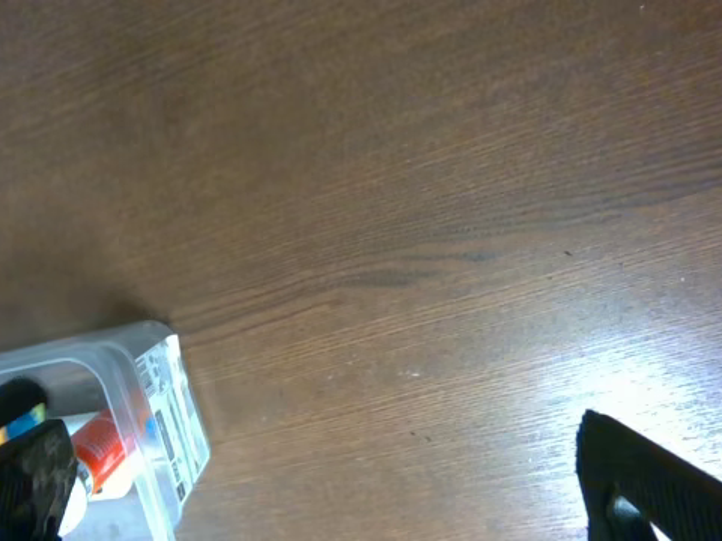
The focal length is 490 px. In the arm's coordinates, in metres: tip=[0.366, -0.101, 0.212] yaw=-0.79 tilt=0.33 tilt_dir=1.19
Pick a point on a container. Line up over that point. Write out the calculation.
Container: at (112, 368)
Going straight down, the gripper lands at: (355, 279)
Offset right in the picture: about -0.114 m
Offset up in the picture: about -0.034 m
Picture right, in the arm's axes = (cos(yaw), sin(yaw)) = (cos(-0.79), sin(-0.79)) = (0.704, -0.710)
Picture up, in the arm's axes = (-sin(yaw), cos(yaw)) = (0.710, 0.704)
Move = offset right * picture right + offset up * picture up = -0.114 * (0.704, -0.710) + (-0.034) * (0.710, 0.704) = (-0.104, 0.057) m
Target = tip + move = (0.366, -0.101) + (-0.104, 0.057) = (0.262, -0.044) m
Distance to move = sqrt((-0.104)^2 + 0.057^2) = 0.119 m
Lined up to begin with (within 0.02 m)? 0.119 >= 0.02, so no
